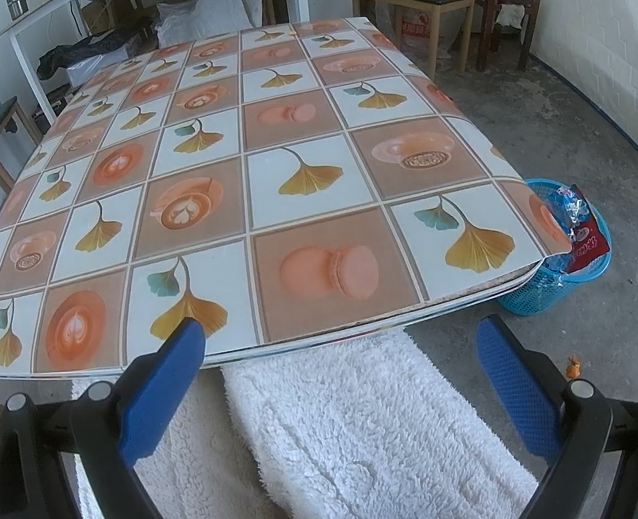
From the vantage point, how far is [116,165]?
0.316 meters

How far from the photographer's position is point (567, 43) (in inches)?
42.32

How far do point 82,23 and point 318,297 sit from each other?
6.747 ft

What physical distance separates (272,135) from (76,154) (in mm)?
280

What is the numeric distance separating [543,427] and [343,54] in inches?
18.63

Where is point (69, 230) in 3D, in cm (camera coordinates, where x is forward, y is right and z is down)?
(26.5, -24.2, -2.1)

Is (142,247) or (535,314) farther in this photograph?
(535,314)

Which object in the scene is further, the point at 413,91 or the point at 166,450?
the point at 413,91

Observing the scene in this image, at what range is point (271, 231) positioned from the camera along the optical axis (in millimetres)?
235

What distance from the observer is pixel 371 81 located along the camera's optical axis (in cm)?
35.2

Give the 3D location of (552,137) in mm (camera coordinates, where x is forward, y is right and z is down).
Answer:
(974, 851, -428)

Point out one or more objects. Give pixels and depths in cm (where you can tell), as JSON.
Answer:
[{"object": "white fleece-covered lap", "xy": [368, 440], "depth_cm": 17.5}, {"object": "table", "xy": [251, 184], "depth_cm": 26.7}, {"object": "basket", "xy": [560, 287]}, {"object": "orange scrap", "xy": [572, 364], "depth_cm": 56.2}]

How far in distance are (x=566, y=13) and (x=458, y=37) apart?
62.3 centimetres

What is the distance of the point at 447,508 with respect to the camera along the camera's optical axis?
0.149m

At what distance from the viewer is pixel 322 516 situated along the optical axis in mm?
163

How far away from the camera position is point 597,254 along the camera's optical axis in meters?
0.441

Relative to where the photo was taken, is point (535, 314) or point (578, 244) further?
point (535, 314)

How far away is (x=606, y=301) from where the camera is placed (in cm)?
62.3
